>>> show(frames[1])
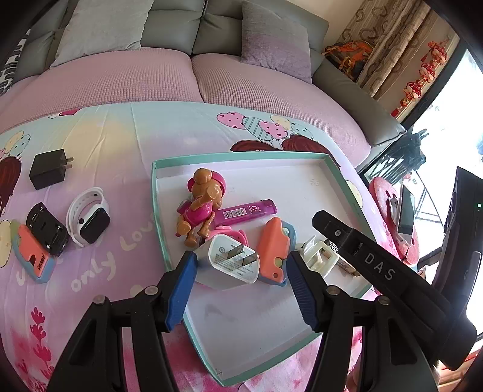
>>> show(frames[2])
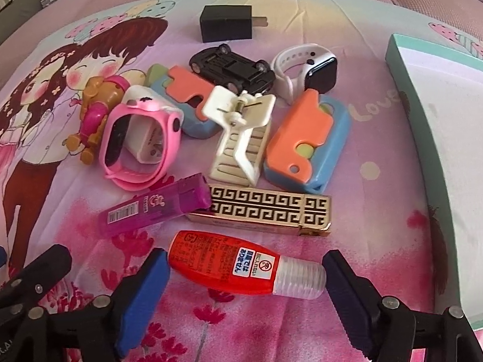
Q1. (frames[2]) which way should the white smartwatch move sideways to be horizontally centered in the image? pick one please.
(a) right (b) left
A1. b

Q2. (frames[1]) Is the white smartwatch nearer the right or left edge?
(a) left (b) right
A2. a

